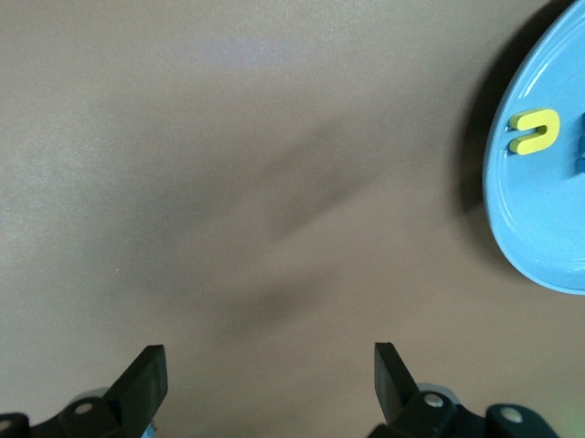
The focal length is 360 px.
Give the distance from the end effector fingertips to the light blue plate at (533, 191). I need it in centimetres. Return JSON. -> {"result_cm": 18.8}
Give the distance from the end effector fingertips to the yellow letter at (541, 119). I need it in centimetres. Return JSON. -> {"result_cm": 19.1}
